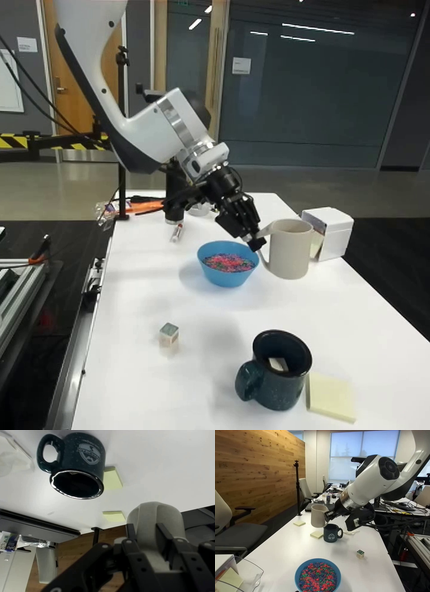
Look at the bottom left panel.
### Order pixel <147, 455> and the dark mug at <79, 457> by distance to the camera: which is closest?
The dark mug at <79, 457>.

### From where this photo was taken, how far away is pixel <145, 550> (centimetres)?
Approximately 15.9cm.

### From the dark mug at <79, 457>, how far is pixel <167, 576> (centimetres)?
Approximately 25.0cm.

